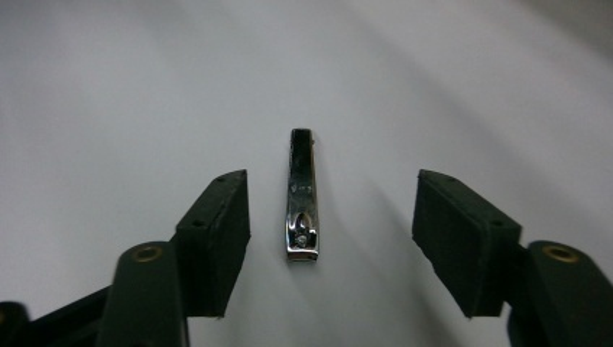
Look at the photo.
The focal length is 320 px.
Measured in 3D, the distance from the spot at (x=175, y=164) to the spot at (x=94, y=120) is 5.0 centimetres.
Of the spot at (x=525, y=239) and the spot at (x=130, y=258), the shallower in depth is the spot at (x=130, y=258).
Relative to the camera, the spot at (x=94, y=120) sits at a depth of 14.8 centimetres.
